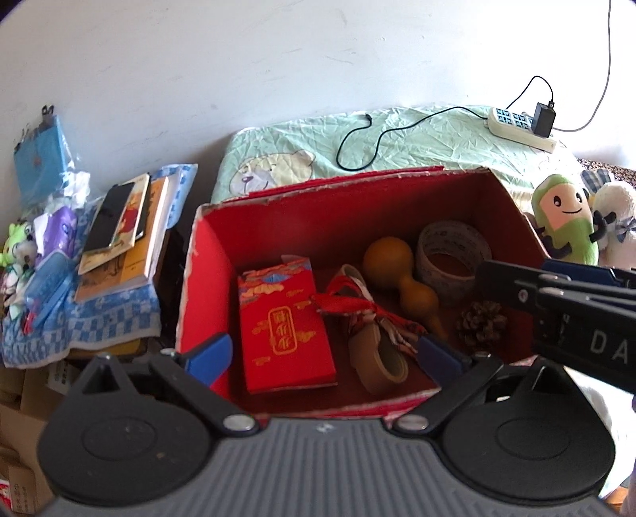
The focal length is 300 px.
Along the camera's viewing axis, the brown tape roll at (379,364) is 23 centimeters out.
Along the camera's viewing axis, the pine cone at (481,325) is 25 centimeters out.
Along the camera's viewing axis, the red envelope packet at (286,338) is 25 centimeters out.
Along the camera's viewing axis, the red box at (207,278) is 24 centimeters out.
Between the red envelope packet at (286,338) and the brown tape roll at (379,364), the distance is 8 centimeters.
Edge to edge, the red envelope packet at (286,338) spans 8 centimeters.
